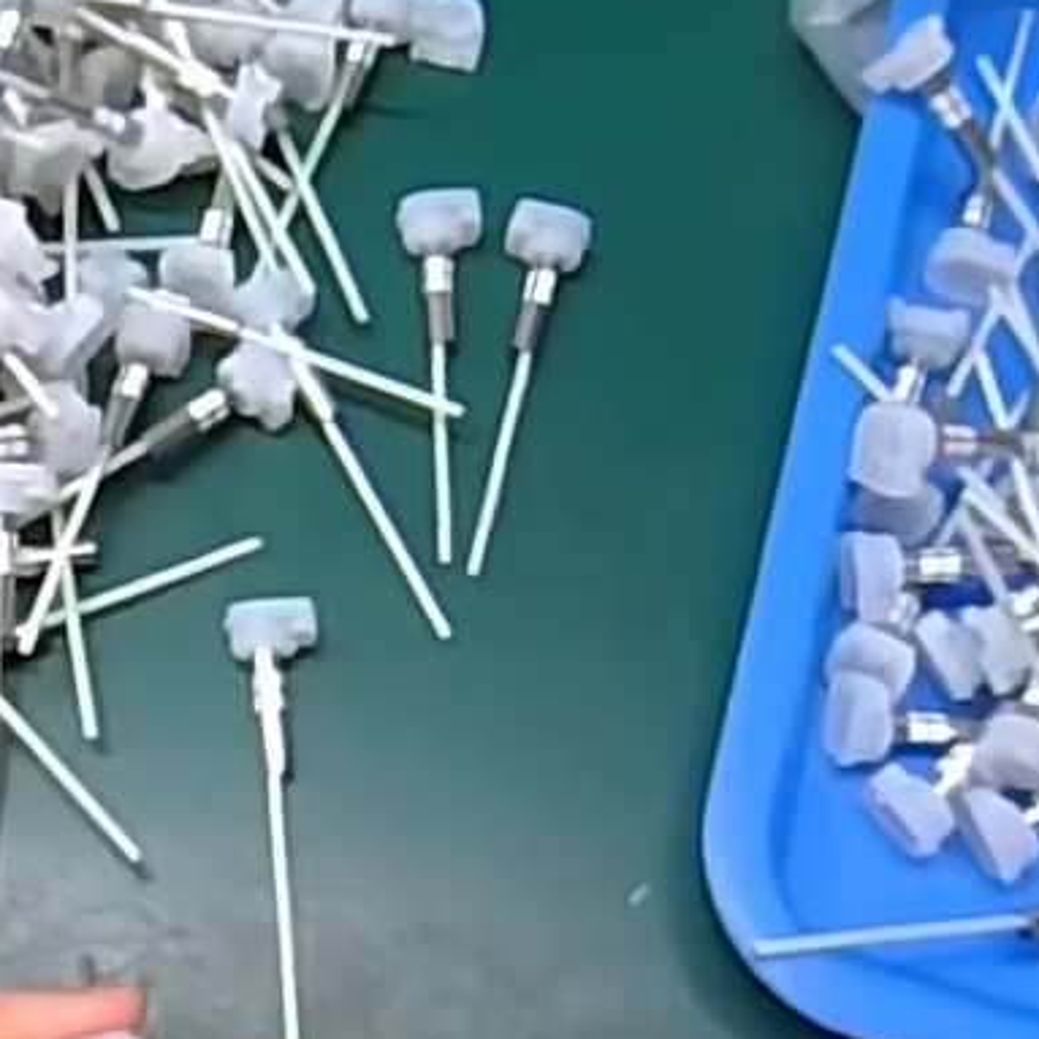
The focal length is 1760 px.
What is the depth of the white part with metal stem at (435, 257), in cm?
39.4
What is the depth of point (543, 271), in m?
0.389
